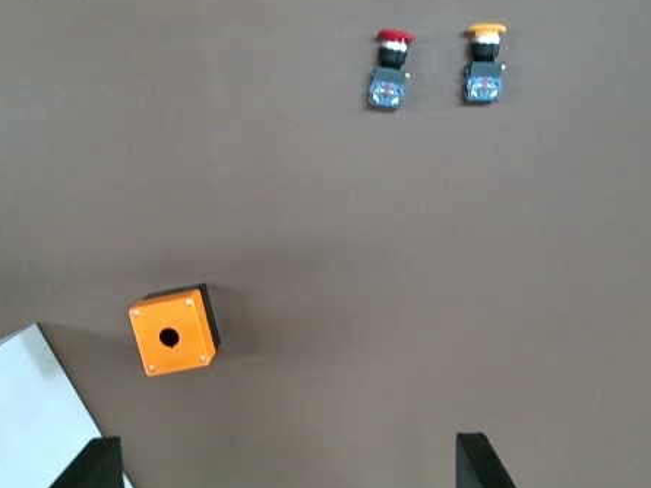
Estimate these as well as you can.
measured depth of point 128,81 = 61.8 cm
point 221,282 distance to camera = 65.7 cm
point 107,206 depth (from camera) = 64.4 cm
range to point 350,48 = 60.5 cm
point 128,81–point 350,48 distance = 24.6 cm
